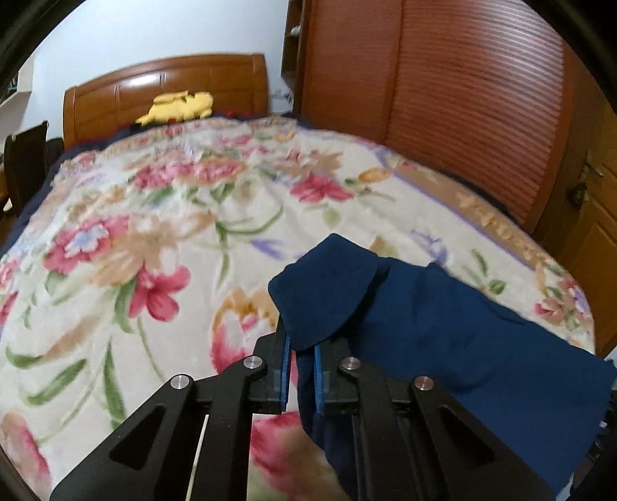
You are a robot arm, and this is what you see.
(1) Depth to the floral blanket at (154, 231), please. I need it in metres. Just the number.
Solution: 0.349
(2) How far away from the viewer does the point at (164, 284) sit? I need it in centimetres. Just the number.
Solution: 26.4
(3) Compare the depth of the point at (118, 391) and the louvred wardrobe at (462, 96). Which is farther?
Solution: louvred wardrobe at (462, 96)
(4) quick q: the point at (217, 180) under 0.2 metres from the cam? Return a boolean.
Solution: false
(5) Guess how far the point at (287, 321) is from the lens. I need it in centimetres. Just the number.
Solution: 9.9
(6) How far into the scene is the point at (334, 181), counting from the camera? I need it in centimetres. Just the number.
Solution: 51.5
